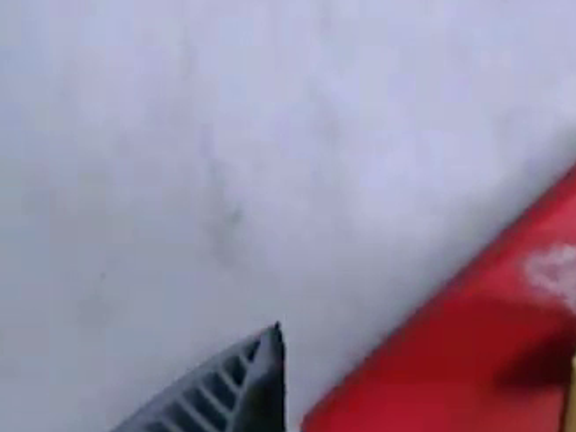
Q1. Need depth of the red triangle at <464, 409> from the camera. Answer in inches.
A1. 5 in.

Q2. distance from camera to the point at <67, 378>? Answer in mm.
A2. Looks like 140 mm.

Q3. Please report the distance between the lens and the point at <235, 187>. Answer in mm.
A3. Looks like 132 mm.

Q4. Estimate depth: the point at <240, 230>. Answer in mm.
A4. About 133 mm from the camera.

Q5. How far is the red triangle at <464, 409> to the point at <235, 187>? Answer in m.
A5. They're about 0.05 m apart.

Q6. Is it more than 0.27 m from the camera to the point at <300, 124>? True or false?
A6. false

